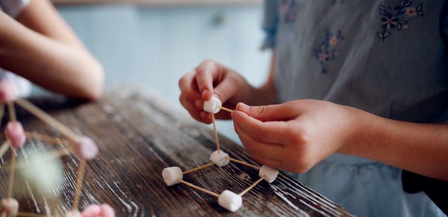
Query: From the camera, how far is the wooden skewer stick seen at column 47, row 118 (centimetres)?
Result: 22
